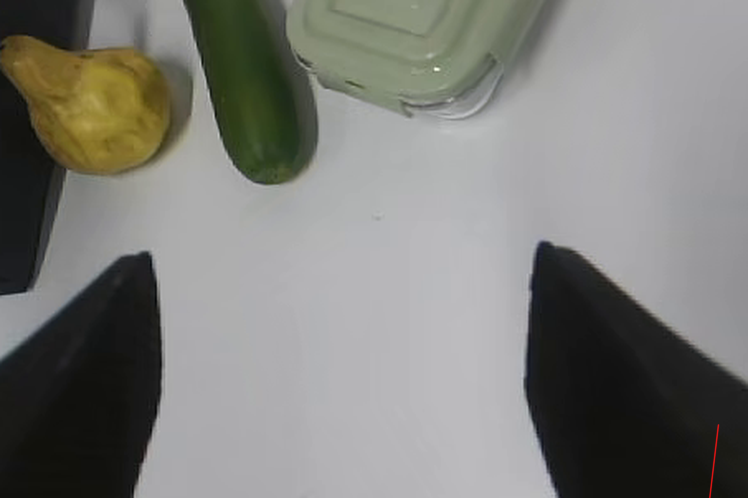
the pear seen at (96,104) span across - 8.1 centimetres.
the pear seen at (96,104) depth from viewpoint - 39.3 centimetres.
